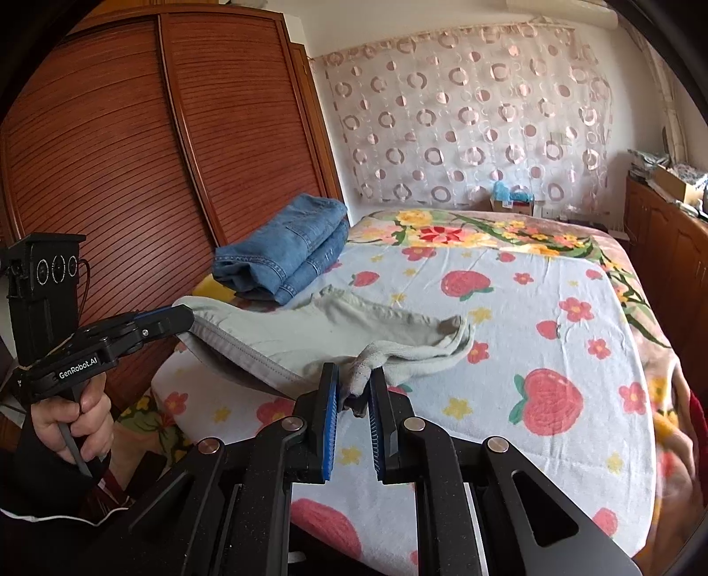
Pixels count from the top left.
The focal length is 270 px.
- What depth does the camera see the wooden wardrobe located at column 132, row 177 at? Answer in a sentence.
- Along the camera's viewing axis, the wooden wardrobe located at column 132, row 177 is 58.9 cm out.
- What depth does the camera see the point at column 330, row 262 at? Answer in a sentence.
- Along the camera's viewing axis, the point at column 330, row 262 is 50.4 cm out.
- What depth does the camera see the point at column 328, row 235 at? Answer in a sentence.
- Along the camera's viewing axis, the point at column 328, row 235 is 49.9 cm out.
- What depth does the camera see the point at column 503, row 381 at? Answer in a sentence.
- Along the camera's viewing axis, the point at column 503, row 381 is 23.5 cm out.
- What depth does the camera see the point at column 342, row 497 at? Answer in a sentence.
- Along the camera's viewing axis, the point at column 342, row 497 is 18.5 cm out.
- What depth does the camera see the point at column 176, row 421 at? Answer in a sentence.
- Along the camera's viewing axis, the point at column 176, row 421 is 29.0 cm out.
